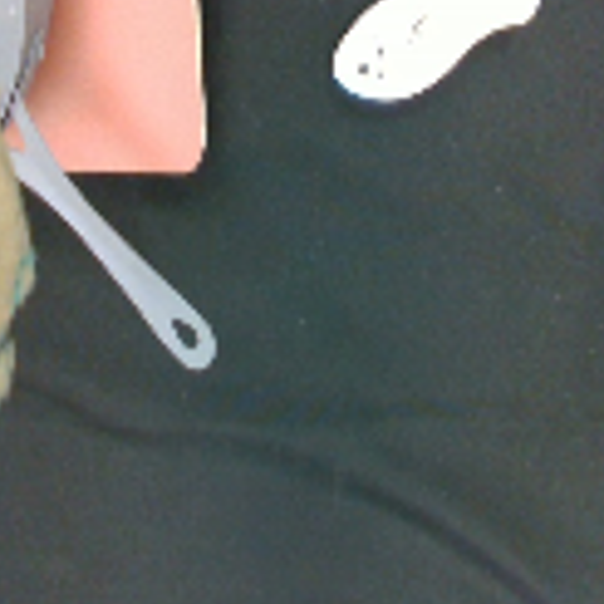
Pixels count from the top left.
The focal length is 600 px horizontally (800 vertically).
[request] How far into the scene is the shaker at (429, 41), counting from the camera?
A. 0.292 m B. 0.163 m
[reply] A
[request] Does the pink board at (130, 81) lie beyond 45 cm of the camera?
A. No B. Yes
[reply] A
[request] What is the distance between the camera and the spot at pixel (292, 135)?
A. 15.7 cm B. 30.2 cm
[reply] B
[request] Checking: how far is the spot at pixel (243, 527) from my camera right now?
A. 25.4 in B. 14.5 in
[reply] B
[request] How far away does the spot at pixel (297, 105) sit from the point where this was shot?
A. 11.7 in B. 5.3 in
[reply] A
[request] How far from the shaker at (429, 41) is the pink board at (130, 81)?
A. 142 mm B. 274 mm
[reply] A
